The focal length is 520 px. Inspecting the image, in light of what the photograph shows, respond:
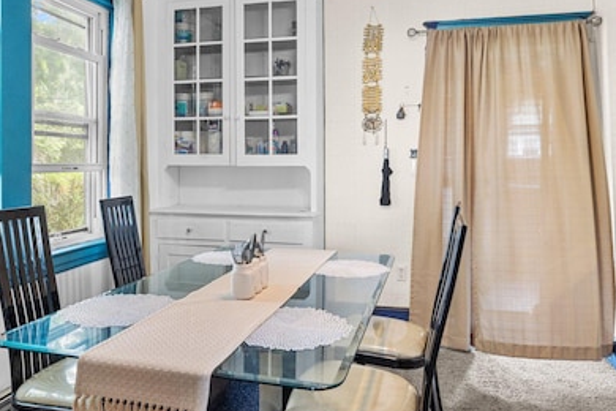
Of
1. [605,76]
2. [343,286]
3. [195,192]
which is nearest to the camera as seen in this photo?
[343,286]

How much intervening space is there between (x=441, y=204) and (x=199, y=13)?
7.09ft

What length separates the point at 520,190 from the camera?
336 centimetres

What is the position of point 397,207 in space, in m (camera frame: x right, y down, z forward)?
(0.63, 0.01, 3.70)

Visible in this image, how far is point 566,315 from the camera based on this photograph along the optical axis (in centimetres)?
331

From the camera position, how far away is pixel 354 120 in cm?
371

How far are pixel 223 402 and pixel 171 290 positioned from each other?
59cm

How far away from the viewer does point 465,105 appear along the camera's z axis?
135 inches

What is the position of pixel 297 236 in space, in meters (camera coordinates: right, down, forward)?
(-0.07, 0.20, 3.45)

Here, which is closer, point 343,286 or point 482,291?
point 343,286

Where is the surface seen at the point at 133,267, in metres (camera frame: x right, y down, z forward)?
(-0.88, 0.31, 2.60)

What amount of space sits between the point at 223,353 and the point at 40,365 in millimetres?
1013

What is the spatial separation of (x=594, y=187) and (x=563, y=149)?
0.30 metres

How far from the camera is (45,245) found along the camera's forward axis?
6.42 feet

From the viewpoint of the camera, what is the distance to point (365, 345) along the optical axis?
86.1 inches

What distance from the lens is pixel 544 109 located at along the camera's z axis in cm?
332

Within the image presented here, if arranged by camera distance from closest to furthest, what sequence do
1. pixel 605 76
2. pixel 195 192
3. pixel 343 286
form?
pixel 343 286 → pixel 605 76 → pixel 195 192

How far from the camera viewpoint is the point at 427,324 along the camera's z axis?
11.7 feet

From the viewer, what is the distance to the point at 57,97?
2.90 metres

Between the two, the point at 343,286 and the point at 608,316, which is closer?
the point at 343,286

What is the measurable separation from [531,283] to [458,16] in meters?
1.82

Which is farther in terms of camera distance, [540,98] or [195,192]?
[195,192]

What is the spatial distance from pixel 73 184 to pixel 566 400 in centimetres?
296
